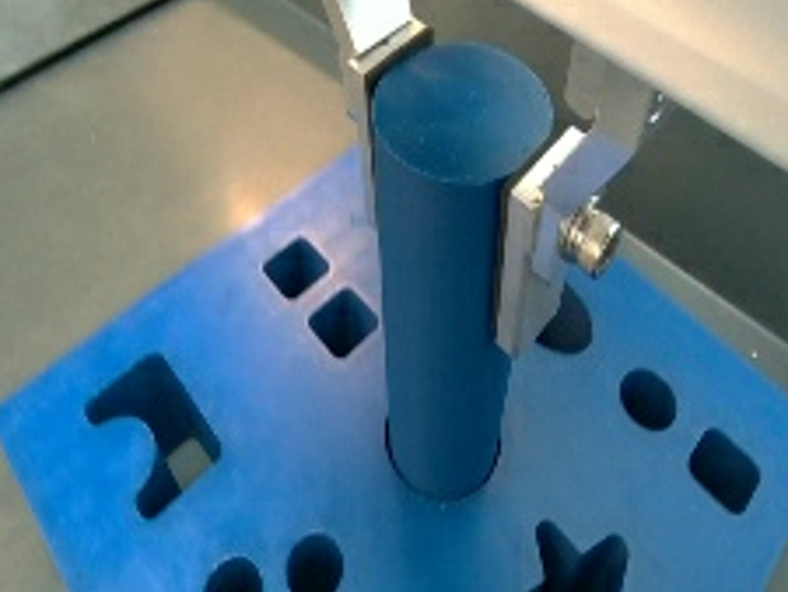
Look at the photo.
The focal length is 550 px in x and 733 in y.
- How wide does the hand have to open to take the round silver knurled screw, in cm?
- 1.0 cm
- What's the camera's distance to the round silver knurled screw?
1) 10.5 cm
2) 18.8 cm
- 1) 10.5 cm
